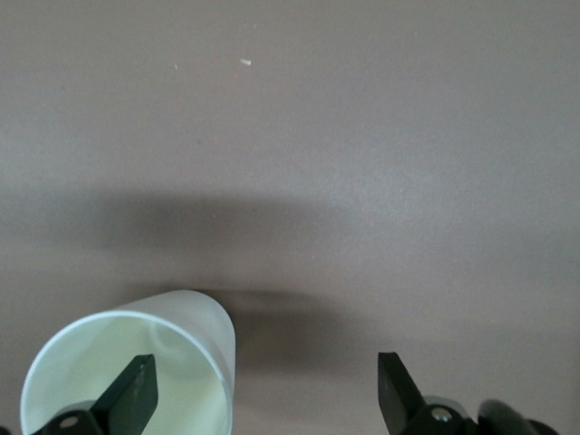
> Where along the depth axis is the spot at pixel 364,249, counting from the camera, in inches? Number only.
8.4
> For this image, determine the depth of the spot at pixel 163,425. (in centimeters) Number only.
17.9
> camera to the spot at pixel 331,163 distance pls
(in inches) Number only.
8.3
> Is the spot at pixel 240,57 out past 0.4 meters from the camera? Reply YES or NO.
NO.
